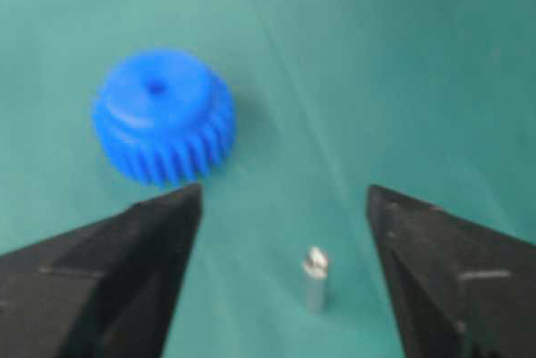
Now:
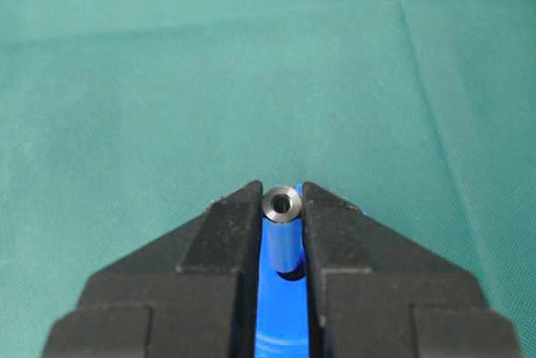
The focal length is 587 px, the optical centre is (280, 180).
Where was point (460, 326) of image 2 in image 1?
on the gripper
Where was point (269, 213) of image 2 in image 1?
moved
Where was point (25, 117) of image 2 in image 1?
out of view
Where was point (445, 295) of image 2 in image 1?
on the gripper
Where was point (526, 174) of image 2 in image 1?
[331, 47]
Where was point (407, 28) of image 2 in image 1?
out of view
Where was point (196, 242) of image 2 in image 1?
on the gripper
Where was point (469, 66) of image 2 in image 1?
out of view
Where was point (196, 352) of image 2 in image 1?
on the gripper
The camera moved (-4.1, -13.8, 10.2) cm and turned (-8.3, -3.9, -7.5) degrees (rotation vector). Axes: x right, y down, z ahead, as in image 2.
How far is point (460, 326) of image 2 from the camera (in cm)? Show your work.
Same point in image 1: it moves with the camera, so can't triangulate
Depth by eye ≈ 8.0 cm
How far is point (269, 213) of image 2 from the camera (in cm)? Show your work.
Same point in image 1: it moved, so can't triangulate
Depth by eye ≈ 14.8 cm
